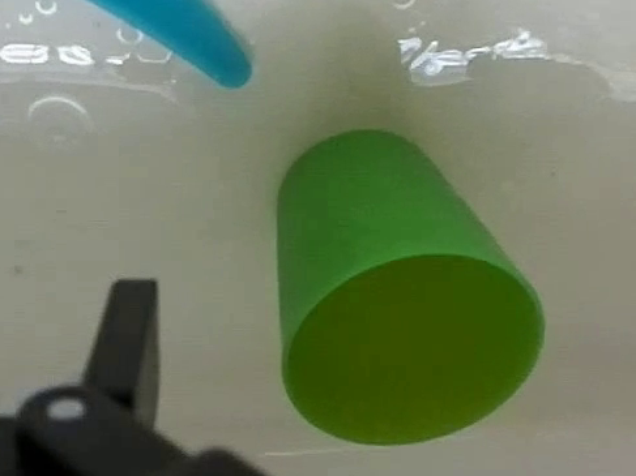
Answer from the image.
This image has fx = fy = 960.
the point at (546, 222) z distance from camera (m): 0.366
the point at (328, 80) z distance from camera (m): 0.314
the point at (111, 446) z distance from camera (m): 0.107
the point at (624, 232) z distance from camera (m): 0.374
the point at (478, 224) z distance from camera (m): 0.286
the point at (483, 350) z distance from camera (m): 0.283
